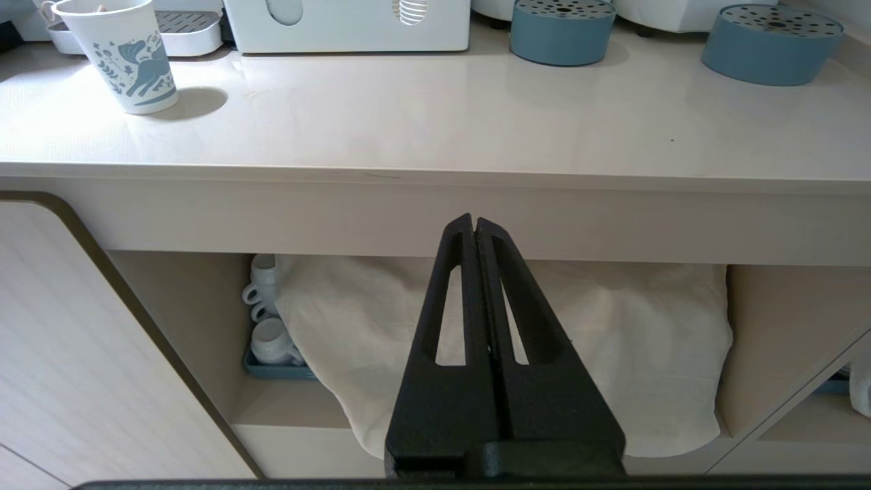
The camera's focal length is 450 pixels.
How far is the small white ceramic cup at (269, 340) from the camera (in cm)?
73.7
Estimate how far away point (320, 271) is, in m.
0.68
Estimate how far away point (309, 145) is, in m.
0.38
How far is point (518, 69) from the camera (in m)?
0.50
